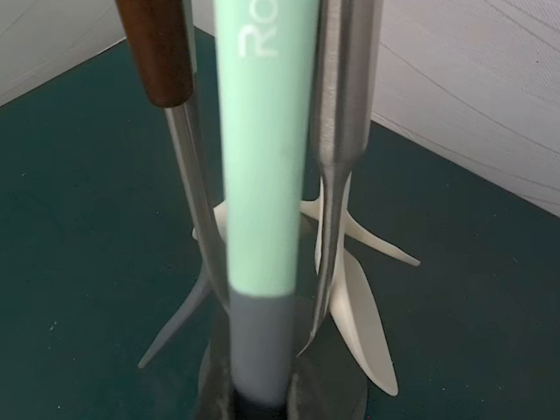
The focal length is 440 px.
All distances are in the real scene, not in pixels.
The estimated distance from the spot at pixel [58, 273] to the spot at pixel [286, 394] is 0.444 m.
The nearer to the camera, of the spot at pixel [437, 101] and the spot at pixel [349, 161], is the spot at pixel [349, 161].
The distance between the lens and the spot at pixel [286, 394] is 0.090 m.
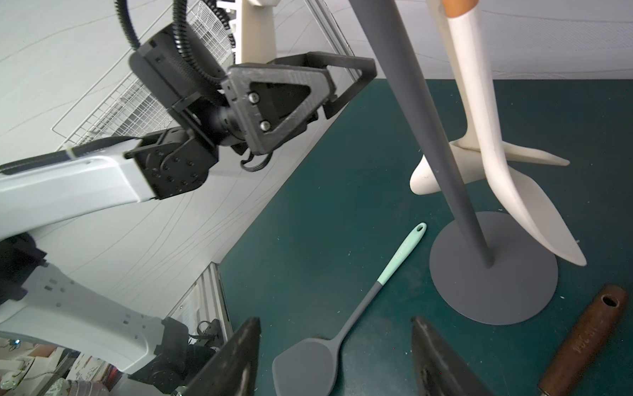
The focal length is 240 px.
The estimated distance from the spot at pixel [51, 208] to the spot at pixel [484, 146] is 0.398 m.
The nearer to the camera, of the spot at pixel [203, 174] and the spot at pixel [484, 146], is the spot at pixel [484, 146].
The distance between the lens and the spot at pixel [351, 211] is 0.506 m.
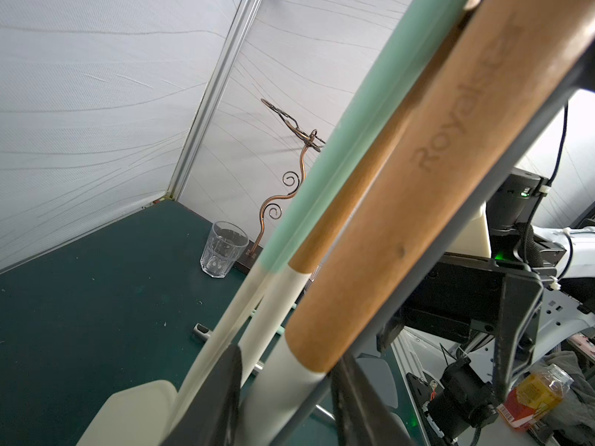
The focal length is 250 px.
The estimated distance from the spot at pixel [361, 158] to the spot at pixel [120, 373] is 0.369 m.
The nearer to the camera, of the spot at pixel [4, 218] and the spot at pixel [112, 128], is the spot at pixel [4, 218].
The distance between the lens and the spot at pixel [361, 158] is 0.078 m.
